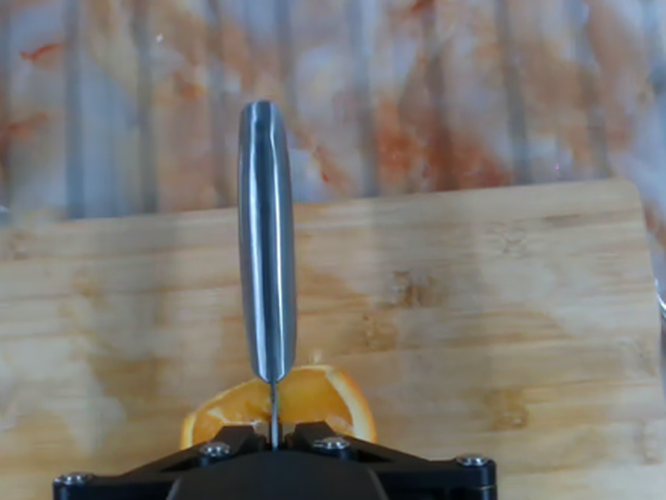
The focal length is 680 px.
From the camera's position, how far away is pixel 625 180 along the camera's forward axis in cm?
36.9

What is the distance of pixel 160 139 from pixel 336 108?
96 mm

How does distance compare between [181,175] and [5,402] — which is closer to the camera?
[5,402]

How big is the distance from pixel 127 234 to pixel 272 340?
19.7 centimetres

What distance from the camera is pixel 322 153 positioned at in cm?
36.6

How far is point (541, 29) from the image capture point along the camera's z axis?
383mm

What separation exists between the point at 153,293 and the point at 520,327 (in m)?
0.179

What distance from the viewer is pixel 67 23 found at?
37.4 cm

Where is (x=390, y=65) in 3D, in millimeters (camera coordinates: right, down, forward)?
(31, -100, 376)

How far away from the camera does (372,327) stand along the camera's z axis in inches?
13.14

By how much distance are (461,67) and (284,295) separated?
9.87 inches

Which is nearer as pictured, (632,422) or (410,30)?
(632,422)

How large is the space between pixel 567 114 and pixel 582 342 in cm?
12.2

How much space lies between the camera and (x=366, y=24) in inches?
14.95

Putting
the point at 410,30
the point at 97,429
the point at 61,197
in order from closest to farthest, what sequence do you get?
the point at 97,429 → the point at 61,197 → the point at 410,30

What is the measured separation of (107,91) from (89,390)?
16.2 centimetres

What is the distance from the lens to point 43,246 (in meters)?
0.335

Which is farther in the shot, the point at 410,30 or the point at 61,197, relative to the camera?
the point at 410,30

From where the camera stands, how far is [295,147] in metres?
0.366

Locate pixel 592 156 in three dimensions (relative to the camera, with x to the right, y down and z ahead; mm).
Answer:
(135, -49, 371)

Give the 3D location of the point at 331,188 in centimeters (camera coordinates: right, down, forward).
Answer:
(-0.1, -3.3, 36.3)

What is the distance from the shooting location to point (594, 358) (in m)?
0.335

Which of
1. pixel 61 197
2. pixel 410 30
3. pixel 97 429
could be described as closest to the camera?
pixel 97 429
